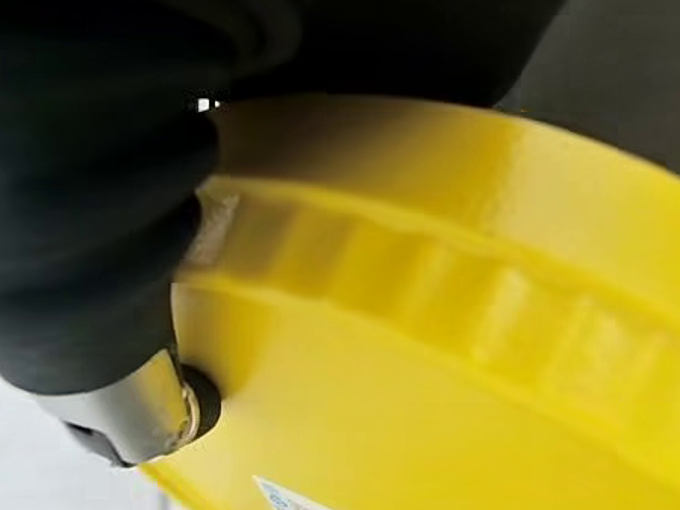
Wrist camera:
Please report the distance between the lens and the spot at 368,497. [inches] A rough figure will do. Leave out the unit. 5
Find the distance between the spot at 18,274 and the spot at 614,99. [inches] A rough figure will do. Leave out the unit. 6
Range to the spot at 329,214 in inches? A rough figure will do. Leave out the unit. 3
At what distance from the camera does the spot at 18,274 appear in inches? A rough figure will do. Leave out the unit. 2
